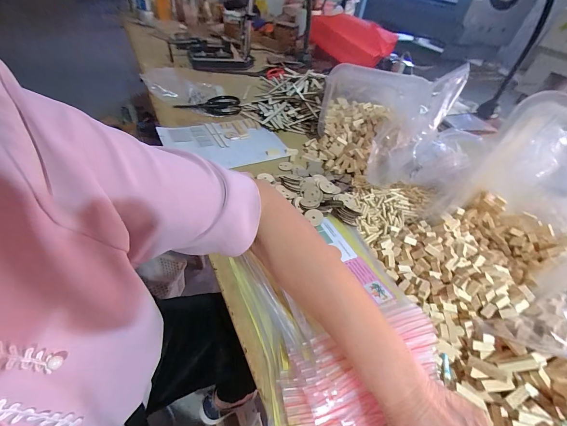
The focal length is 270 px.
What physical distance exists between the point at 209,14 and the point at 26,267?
5.054 feet

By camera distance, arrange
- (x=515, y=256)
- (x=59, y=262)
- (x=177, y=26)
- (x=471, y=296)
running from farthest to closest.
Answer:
(x=177, y=26), (x=515, y=256), (x=471, y=296), (x=59, y=262)

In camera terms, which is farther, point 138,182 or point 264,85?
point 264,85

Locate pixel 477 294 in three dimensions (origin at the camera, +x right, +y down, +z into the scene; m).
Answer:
(0.273, 0.115, 0.383)

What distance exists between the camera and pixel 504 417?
0.980 ft

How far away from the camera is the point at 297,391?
0.291 metres

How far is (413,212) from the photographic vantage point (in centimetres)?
52.1

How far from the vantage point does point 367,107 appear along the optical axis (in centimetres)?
73.1

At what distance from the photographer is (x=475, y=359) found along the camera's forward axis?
0.346 m

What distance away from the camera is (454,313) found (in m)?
0.392

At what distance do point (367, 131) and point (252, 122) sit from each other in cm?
30.2

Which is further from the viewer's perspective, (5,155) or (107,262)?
(107,262)

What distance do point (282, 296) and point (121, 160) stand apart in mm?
257

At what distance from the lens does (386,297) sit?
37.8 cm

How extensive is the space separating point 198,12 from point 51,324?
5.385ft

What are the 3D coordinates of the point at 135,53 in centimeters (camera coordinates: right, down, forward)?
(-56.5, -60.9, 103.6)

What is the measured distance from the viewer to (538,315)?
1.219 ft

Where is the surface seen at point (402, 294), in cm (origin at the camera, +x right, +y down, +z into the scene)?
(17.0, 11.7, 38.7)

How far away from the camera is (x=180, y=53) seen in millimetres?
1044

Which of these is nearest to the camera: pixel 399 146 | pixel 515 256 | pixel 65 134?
pixel 65 134

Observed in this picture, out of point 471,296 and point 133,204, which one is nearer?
point 133,204

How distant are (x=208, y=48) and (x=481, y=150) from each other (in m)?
0.913

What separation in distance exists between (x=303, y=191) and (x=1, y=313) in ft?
1.421
